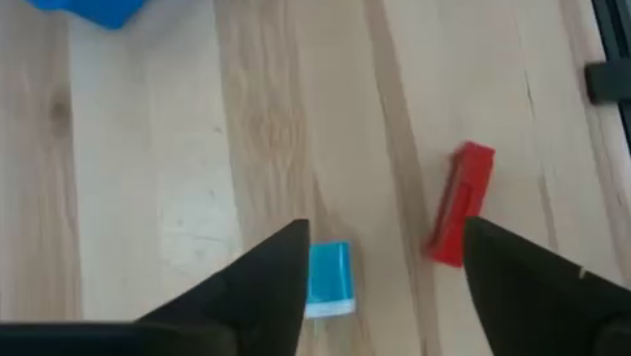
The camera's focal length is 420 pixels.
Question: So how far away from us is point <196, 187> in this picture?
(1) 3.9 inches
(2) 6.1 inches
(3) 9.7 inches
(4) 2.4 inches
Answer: 3

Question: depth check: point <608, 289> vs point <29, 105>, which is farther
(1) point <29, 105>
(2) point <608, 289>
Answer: 1

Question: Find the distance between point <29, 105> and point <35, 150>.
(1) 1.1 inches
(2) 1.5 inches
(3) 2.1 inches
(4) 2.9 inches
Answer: 1

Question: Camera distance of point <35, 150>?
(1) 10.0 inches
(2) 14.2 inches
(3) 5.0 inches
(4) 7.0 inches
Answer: 1

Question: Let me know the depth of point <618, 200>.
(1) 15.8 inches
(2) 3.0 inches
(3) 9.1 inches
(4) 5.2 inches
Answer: 3

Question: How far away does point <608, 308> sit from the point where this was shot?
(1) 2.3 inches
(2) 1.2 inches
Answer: 1

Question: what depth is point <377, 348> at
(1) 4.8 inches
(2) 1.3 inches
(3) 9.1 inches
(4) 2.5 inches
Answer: 3

